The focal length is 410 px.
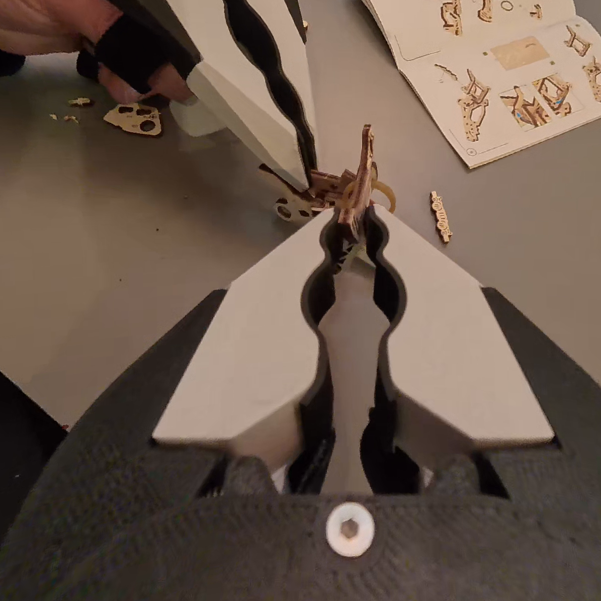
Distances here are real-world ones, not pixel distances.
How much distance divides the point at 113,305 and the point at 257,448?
0.16 m

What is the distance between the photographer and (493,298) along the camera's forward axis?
0.09 m

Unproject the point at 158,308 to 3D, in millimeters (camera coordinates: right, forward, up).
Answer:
(-66, 210, -1)

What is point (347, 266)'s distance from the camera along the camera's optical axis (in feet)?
0.70

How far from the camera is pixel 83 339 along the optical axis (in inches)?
8.11

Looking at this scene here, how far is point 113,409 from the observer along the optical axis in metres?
0.07

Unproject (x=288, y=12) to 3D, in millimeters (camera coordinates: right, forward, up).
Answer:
(-5, 174, 134)

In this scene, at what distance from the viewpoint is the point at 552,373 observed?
0.07m

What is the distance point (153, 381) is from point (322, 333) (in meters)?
0.13

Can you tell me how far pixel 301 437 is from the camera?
2.97 inches

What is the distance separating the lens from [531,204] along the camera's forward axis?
22.1 cm

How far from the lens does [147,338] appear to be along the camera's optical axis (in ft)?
0.68

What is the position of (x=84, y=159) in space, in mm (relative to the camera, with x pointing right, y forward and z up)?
(-116, 233, 80)

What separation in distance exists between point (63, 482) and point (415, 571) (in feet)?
0.16

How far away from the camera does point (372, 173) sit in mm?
159

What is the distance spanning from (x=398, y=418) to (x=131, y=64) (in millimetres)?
179
